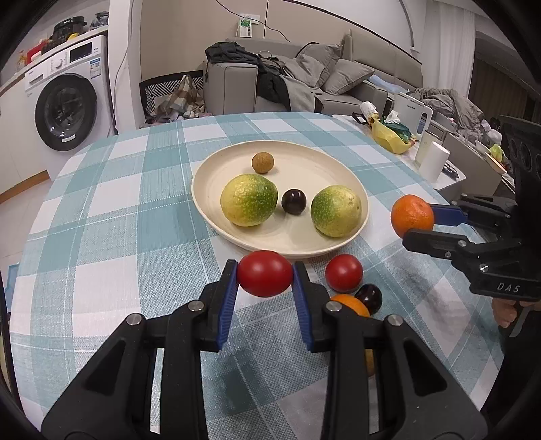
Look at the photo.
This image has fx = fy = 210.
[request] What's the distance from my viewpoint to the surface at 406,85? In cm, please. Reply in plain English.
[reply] The distance from the camera to the surface at 406,85 is 206 centimeters.
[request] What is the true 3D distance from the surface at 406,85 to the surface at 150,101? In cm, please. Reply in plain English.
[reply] Measured in 3D, the distance from the surface at 406,85 to the surface at 150,101 is 320 centimeters.
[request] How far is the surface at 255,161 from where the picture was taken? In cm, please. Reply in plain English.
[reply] The range from the camera to the surface at 255,161 is 26 centimeters.
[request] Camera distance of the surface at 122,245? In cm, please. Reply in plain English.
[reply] The photo places the surface at 122,245 at a depth of 17 centimeters.
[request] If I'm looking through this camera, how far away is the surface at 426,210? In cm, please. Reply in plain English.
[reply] The z-distance from the camera to the surface at 426,210 is 13 centimeters.
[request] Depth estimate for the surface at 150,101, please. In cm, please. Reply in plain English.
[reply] The surface at 150,101 sits 133 centimeters from the camera.
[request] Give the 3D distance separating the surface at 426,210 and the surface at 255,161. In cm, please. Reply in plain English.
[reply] The direct distance between the surface at 426,210 and the surface at 255,161 works out to 20 centimeters.
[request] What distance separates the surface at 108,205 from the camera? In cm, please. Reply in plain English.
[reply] The camera is separated from the surface at 108,205 by 21 centimeters.
